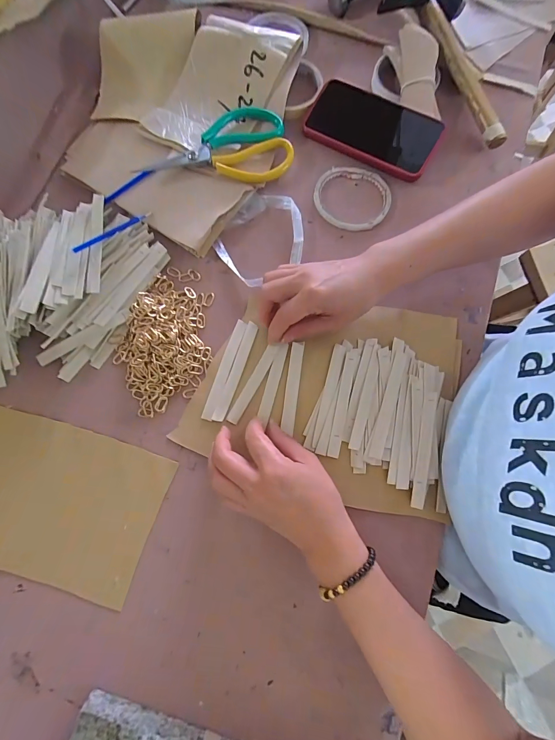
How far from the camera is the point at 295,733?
0.972 feet

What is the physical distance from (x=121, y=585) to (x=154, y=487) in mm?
91

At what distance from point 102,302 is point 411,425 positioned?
360 millimetres

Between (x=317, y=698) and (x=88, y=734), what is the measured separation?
200mm

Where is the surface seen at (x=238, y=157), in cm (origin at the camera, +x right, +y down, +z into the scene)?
(-4.8, -26.1, 40.1)

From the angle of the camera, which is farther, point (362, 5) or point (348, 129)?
point (348, 129)

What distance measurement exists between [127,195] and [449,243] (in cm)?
36.7

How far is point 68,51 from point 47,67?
37 mm

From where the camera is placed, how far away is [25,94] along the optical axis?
0.418 meters

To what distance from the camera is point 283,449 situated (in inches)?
12.21

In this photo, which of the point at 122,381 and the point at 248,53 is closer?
the point at 122,381

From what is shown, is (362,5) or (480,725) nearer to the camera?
(480,725)

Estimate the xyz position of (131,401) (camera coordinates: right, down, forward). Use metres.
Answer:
(-0.162, 0.035, 0.360)

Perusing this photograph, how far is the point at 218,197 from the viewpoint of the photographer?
0.411 meters

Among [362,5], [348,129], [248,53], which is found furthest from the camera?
[348,129]

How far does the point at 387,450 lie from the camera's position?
336 millimetres

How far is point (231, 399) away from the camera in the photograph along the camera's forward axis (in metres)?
0.356

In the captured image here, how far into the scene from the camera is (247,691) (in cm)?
30.3

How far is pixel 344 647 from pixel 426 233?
16.34 inches

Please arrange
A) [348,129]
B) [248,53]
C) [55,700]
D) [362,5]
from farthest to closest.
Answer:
1. [348,129]
2. [362,5]
3. [248,53]
4. [55,700]

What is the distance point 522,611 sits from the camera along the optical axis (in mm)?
197

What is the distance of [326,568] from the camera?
27.0cm

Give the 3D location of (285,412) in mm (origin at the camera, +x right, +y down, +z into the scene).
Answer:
(9, 46, 351)
